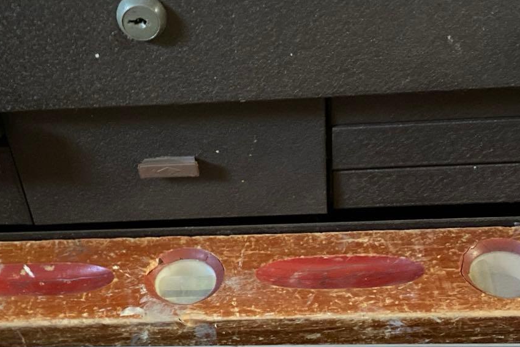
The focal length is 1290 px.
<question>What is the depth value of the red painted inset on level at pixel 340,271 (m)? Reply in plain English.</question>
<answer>0.719 m or so.</answer>
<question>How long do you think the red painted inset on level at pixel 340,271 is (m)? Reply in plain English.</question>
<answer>Best guess, 0.094 m.</answer>
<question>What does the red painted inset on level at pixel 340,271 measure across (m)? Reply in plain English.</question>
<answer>Best guess: 0.019 m.</answer>
